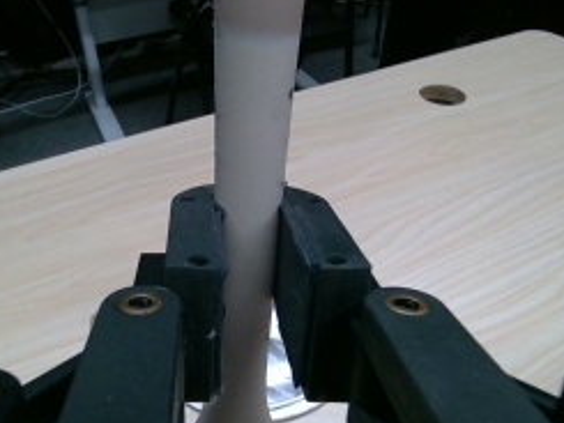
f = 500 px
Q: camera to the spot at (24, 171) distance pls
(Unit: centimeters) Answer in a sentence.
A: The spot at (24, 171) has a depth from the camera of 45.6 cm.
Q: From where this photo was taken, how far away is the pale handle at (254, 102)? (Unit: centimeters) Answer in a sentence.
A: In this image, the depth of the pale handle at (254, 102) is roughly 8.7 cm.
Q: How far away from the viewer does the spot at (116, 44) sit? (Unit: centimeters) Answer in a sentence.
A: The camera is separated from the spot at (116, 44) by 185.9 cm.
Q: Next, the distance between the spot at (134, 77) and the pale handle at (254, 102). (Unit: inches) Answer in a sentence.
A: Between the spot at (134, 77) and the pale handle at (254, 102), the distance is 77.1 in.
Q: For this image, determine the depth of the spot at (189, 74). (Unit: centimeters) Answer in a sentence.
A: In this image, the depth of the spot at (189, 74) is roughly 180.3 cm.
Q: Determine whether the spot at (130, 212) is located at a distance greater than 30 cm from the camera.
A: yep
